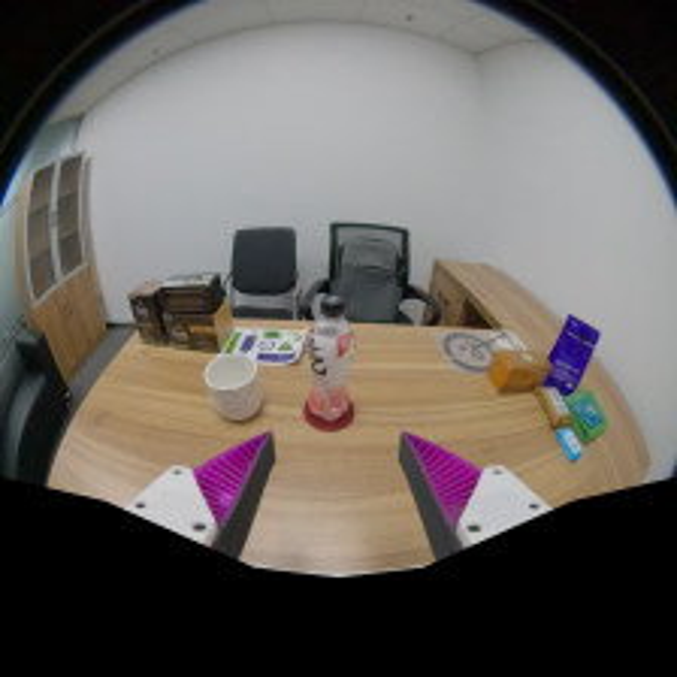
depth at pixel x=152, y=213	54.9 inches
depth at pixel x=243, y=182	54.6 inches
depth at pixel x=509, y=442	15.4 inches
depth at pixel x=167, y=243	60.6 inches
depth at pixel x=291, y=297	71.7 inches
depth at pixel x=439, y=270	52.0 inches
